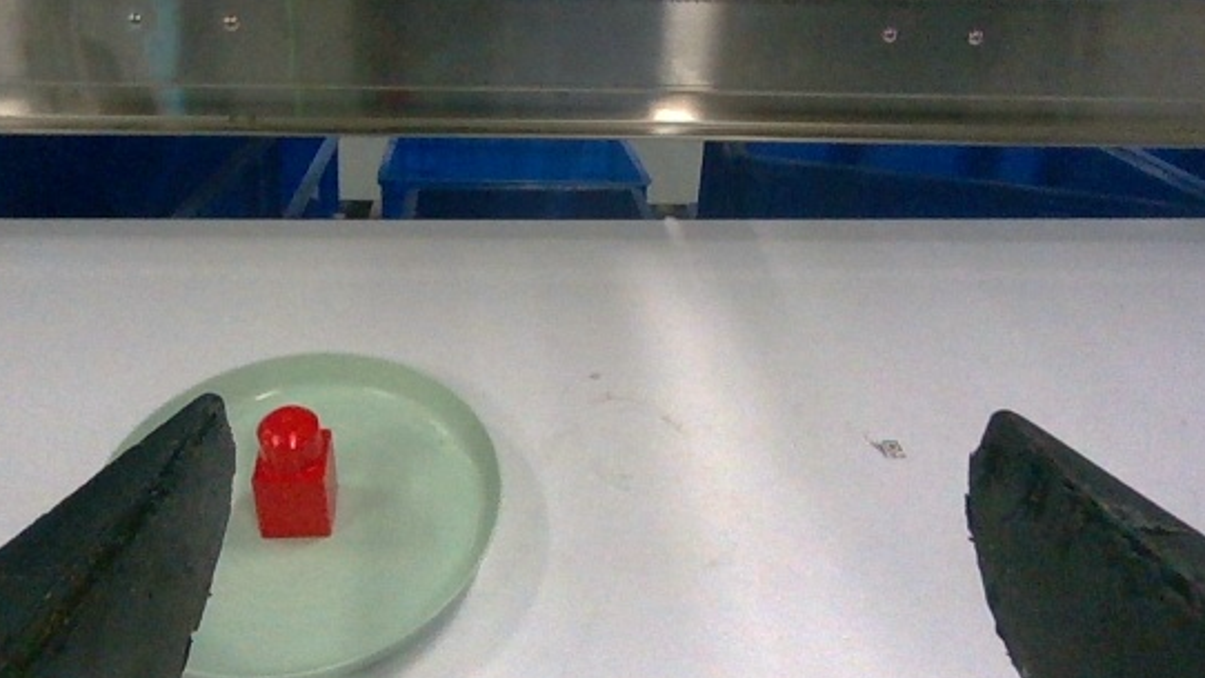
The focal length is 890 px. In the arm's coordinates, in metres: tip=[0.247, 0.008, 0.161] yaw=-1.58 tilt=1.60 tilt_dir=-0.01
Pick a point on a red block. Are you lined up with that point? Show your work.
Red block: pixel (294, 474)
Where the gripper would land, going straight down: below the picture
Gap right in the picture ≈ -0.105 m
Gap up in the picture ≈ 0.203 m
Picture right, in the arm's axes = (cos(yaw), sin(yaw)) = (cos(-1.58), sin(-1.58)) = (-0.009, -1.000)
Picture up, in the arm's axes = (-sin(yaw), cos(yaw)) = (1.000, -0.009)
Move = gap right × picture right + gap up × picture up = -0.105 × (-0.009, -1.000) + 0.203 × (1.000, -0.009) = (0.204, 0.103) m
Goal = tip + move = (0.247, 0.008) + (0.204, 0.103) = (0.451, 0.111) m
Length of the move = √(0.204² + 0.103²) = 0.229 m
Lined up (within 0.02 m)? 0.229 ≥ 0.02, so no
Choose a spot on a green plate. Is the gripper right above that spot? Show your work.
Green plate: pixel (299, 607)
Where the gripper would land, going straight down: below the picture
Gap right in the picture ≈ -0.099 m
Gap up in the picture ≈ 0.167 m
Picture right, in the arm's axes = (cos(yaw), sin(yaw)) = (cos(-1.58), sin(-1.58)) = (-0.009, -1.000)
Picture up, in the arm's axes = (-sin(yaw), cos(yaw)) = (1.000, -0.009)
Move = gap right × picture right + gap up × picture up = -0.099 × (-0.009, -1.000) + 0.167 × (1.000, -0.009) = (0.168, 0.097) m
Goal = tip + move = (0.247, 0.008) + (0.168, 0.097) = (0.415, 0.105) m
Length of the move = √(0.168² + 0.097²) = 0.194 m
Lined up (within 0.02 m)? 0.194 ≥ 0.02, so no
